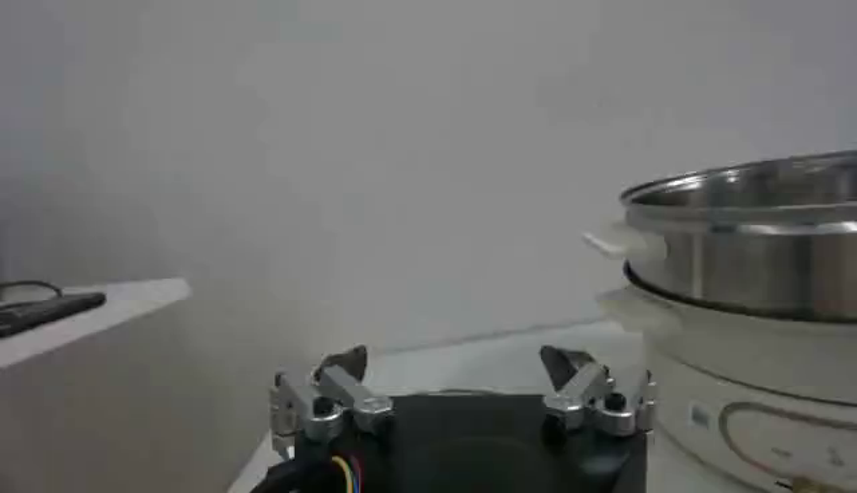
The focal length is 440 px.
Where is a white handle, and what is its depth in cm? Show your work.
Position in the image: (617, 240)
Edges: (584, 239), (664, 243)
Span in the image = √((664 − 584)² + (243 − 239)²) = 80 px
True span ≈ 6.5 cm
Distance from the camera = focal length × true span ÷ span in the image = 440 × 6.5 ÷ 80 = 35.8 cm
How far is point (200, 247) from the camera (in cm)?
73.3
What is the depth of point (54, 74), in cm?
68.5
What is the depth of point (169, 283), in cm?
46.4
